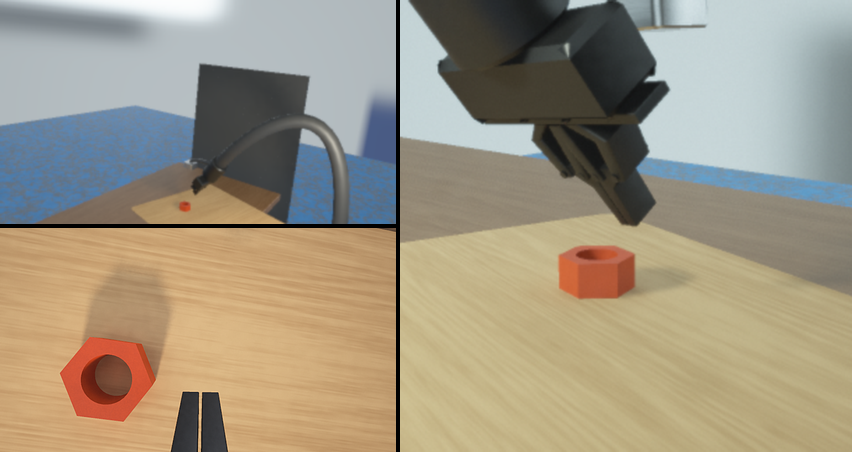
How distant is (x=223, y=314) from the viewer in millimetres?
145

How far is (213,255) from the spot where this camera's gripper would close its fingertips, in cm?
9.4

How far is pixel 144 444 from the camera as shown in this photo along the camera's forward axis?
0.141m

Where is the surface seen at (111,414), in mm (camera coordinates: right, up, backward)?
(-42, -36, -120)

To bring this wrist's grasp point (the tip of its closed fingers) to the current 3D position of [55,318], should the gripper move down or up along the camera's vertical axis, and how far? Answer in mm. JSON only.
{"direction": "up", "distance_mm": 37}

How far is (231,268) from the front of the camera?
146 mm

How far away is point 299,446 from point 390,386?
69 millimetres

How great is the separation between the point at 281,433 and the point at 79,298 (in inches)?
5.58

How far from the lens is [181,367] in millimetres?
143

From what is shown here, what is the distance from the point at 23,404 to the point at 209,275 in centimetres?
12.7

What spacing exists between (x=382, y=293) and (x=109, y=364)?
172mm

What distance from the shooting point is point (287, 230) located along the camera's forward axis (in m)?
0.149

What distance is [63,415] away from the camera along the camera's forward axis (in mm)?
137

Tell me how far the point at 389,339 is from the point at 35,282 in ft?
0.698

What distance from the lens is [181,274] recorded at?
144 mm

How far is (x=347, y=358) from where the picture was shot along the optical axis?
151 mm

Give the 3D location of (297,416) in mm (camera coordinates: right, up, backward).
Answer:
(60, -46, -148)

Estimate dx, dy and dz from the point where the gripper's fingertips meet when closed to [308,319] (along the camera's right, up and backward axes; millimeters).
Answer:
(66, 38, -59)

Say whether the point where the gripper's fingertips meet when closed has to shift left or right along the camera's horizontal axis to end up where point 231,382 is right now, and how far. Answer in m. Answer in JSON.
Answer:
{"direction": "right", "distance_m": 0.019}

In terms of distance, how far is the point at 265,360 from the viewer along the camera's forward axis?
0.147m

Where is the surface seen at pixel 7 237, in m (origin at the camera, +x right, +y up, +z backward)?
(-0.106, 0.057, -0.136)

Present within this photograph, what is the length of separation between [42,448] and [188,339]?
101mm
